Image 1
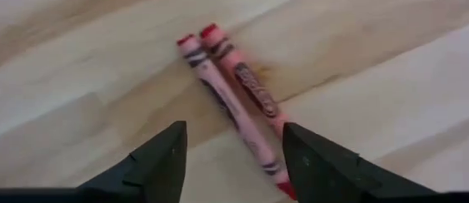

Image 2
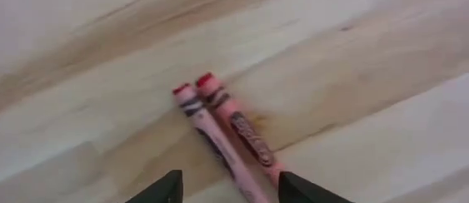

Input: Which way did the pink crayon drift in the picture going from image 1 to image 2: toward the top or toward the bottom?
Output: Toward the bottom
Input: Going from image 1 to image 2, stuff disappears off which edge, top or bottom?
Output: Bottom
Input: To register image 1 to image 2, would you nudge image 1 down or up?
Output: Down
